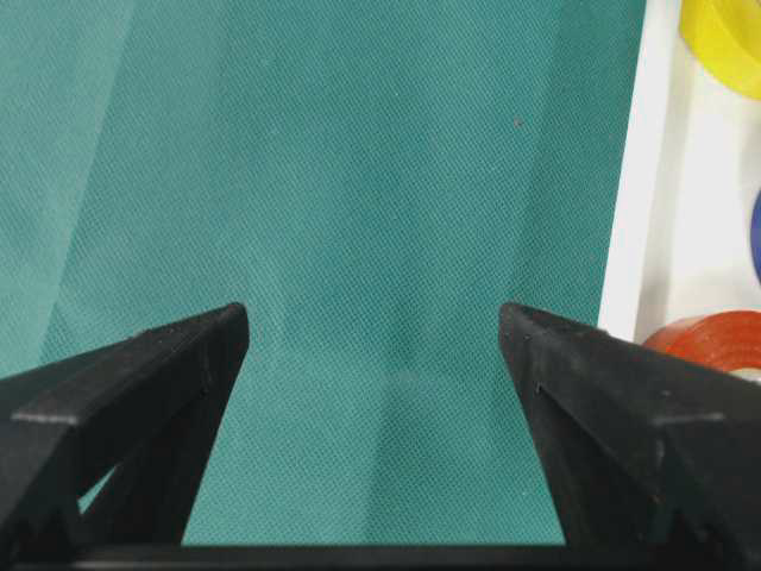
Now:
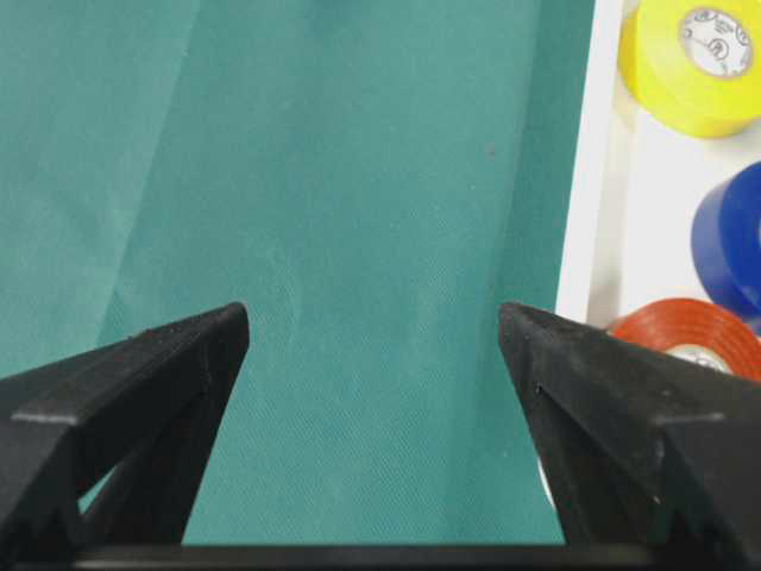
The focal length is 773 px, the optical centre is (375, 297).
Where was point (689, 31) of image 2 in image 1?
out of view
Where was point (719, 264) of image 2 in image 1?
out of view
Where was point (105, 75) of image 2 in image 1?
[37, 27]
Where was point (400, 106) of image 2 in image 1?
[406, 64]
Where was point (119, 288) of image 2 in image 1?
[62, 302]
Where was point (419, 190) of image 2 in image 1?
[428, 172]
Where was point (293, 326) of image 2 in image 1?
[274, 345]
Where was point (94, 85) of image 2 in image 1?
[23, 40]
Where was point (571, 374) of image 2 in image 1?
on the gripper
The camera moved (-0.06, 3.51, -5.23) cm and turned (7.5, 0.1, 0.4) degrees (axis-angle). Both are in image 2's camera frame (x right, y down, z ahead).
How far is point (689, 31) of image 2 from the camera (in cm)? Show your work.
In image 1: out of view, so can't triangulate
Depth ~ 33.3 cm
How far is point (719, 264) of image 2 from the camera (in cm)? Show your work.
In image 1: out of view, so can't triangulate
Depth ~ 30.6 cm
